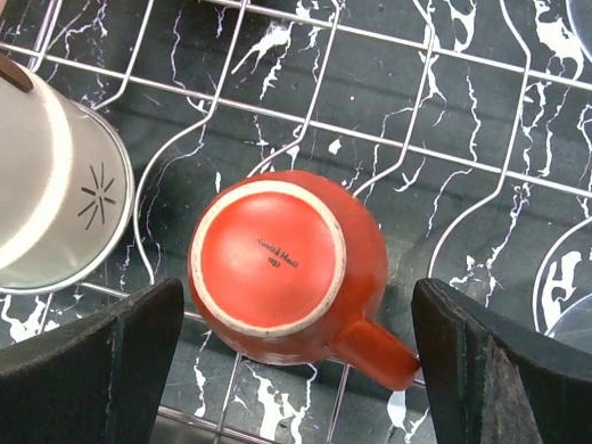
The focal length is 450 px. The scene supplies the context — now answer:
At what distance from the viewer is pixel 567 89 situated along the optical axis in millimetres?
209

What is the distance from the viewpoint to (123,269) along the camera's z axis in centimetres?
22.1

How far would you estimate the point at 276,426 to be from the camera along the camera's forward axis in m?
0.20

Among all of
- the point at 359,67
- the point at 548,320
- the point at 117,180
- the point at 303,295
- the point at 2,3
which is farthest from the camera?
the point at 2,3

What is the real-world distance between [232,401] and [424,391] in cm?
8.8

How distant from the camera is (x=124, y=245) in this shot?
22.3 centimetres

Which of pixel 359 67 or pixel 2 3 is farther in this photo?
pixel 2 3

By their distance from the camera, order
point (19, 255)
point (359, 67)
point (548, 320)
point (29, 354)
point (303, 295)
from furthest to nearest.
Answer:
point (359, 67), point (548, 320), point (19, 255), point (303, 295), point (29, 354)

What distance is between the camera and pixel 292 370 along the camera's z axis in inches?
8.07

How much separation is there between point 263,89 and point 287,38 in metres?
0.03

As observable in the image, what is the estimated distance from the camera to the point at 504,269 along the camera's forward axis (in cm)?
20.0

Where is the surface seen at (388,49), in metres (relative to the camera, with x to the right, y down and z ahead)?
(0.046, -0.086, 0.222)

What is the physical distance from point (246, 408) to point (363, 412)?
0.05m

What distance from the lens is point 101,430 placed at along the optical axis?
92mm

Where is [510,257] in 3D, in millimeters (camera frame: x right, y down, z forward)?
(99, 17, 201)

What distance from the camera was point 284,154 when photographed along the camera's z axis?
0.22m

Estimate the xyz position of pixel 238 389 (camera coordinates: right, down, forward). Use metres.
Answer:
(-0.027, 0.078, 0.207)

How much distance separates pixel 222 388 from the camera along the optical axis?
0.21 meters

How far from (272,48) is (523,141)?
5.17 inches

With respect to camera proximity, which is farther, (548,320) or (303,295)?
(548,320)

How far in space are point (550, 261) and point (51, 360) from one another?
20.0 cm

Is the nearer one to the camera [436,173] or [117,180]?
[117,180]

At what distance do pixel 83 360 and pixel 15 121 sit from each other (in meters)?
0.07
